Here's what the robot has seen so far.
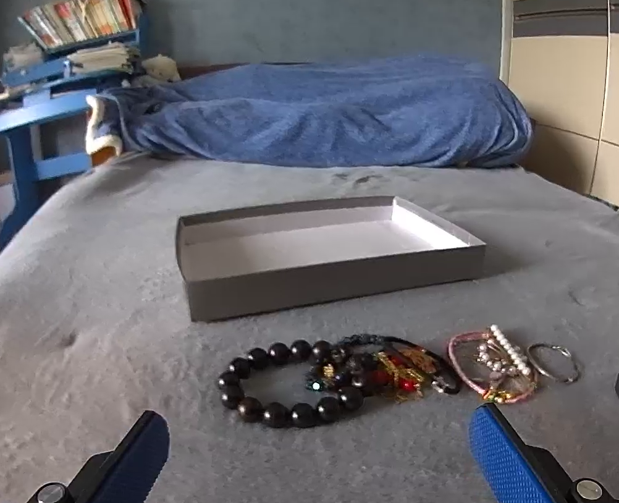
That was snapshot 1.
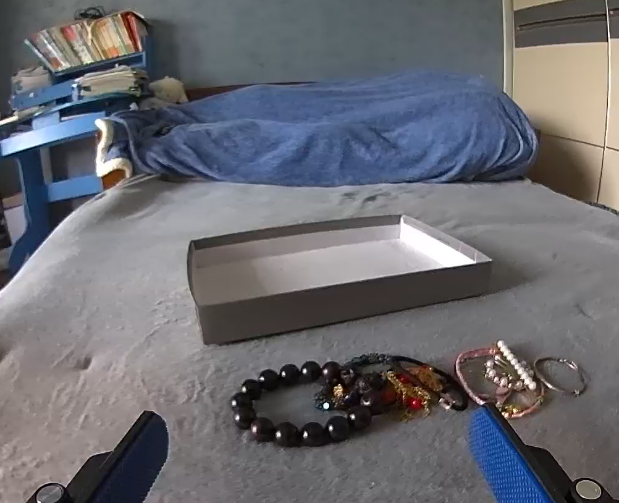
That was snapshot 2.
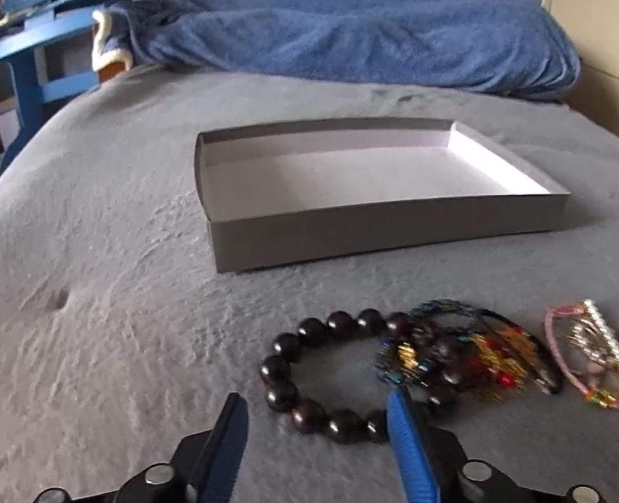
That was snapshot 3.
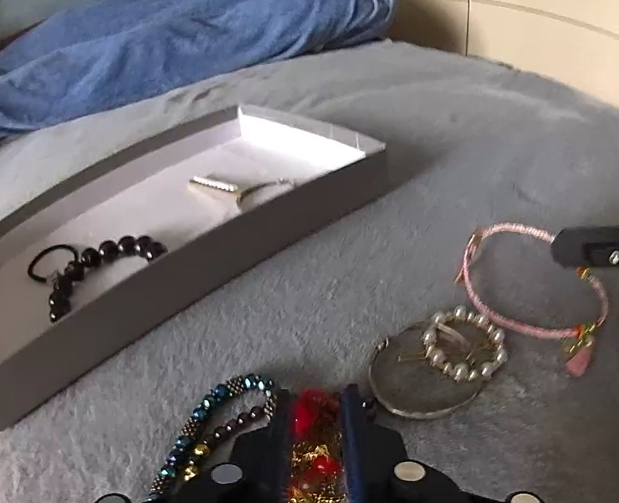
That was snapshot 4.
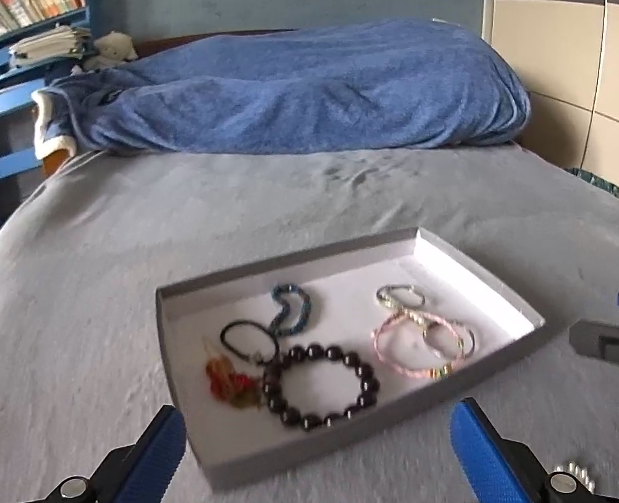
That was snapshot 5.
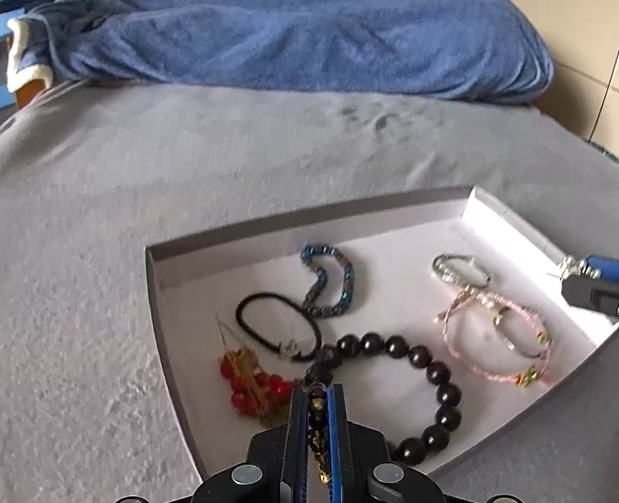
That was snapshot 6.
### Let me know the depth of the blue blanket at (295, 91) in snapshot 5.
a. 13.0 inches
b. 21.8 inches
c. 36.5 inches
c

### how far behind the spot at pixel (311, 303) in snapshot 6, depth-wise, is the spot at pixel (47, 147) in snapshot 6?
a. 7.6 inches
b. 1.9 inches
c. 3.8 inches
a

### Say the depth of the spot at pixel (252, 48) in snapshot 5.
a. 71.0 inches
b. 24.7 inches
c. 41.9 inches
c

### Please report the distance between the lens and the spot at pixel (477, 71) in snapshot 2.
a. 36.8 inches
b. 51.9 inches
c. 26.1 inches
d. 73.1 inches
d

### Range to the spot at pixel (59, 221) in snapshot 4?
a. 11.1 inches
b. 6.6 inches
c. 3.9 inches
a

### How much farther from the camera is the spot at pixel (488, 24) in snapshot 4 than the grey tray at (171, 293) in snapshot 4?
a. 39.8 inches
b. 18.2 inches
a

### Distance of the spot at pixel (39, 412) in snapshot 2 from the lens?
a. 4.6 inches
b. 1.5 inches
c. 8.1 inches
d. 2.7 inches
c

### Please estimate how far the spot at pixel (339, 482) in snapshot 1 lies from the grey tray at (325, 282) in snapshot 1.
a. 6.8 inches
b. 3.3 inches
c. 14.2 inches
a

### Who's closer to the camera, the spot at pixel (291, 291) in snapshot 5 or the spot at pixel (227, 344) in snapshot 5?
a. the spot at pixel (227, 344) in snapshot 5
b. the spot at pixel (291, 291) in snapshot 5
a

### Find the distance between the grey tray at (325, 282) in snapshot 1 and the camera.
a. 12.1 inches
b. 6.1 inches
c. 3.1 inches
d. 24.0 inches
a

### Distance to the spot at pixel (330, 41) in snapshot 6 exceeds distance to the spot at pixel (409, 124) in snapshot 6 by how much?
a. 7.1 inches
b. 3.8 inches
a

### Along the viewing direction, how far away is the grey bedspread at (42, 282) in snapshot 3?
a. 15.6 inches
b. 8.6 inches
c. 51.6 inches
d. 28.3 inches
b

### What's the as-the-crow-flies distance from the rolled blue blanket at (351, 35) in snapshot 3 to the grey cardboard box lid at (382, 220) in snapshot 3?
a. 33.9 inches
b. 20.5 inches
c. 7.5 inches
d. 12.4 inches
a

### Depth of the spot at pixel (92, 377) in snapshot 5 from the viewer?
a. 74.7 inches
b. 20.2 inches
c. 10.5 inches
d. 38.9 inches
c

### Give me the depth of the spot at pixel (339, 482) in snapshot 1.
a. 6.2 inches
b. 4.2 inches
a

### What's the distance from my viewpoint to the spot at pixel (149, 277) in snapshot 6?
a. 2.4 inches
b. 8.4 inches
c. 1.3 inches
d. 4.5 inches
b

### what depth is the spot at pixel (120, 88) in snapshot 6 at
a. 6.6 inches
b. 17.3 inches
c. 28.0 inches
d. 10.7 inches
c

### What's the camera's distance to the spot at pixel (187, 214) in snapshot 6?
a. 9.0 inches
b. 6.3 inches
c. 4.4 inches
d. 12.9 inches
d

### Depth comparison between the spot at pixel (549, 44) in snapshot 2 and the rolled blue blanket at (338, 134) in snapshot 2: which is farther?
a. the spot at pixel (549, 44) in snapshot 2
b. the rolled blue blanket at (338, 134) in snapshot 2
a

